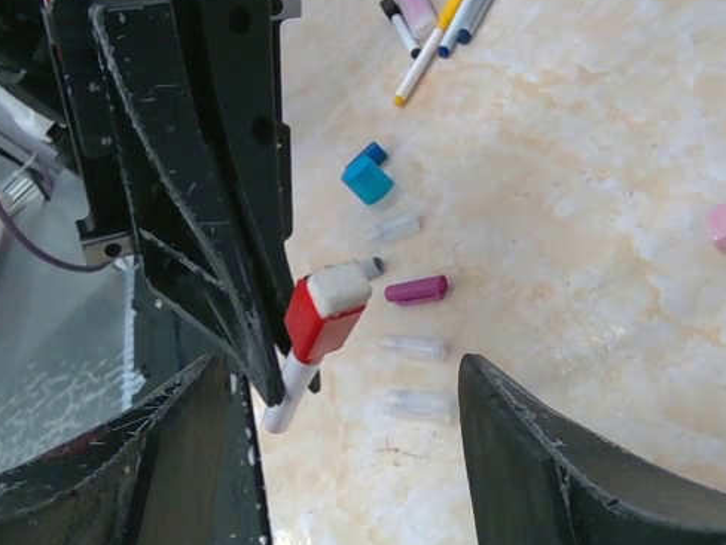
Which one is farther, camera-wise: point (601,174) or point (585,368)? Point (601,174).
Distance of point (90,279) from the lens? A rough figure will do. About 69cm.
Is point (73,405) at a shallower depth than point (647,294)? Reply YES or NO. NO.
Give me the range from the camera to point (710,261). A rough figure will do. About 31cm.
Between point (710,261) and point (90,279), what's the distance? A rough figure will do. About 60cm.
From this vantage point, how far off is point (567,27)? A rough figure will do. About 45cm.
